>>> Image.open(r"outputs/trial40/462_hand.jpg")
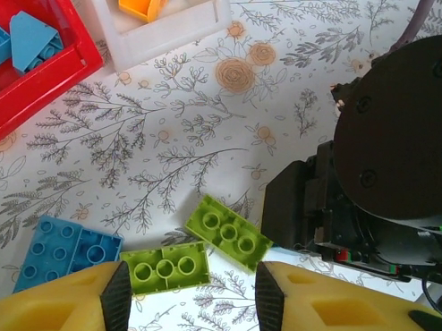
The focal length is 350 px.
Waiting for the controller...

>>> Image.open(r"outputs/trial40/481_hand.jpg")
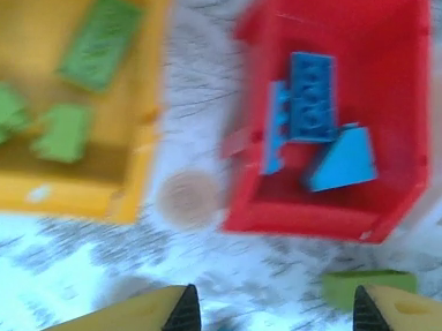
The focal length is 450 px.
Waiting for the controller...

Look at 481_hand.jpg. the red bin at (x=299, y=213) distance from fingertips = 201 mm
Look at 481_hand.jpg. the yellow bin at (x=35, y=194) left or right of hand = Left
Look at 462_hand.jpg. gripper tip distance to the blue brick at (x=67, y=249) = 183 mm
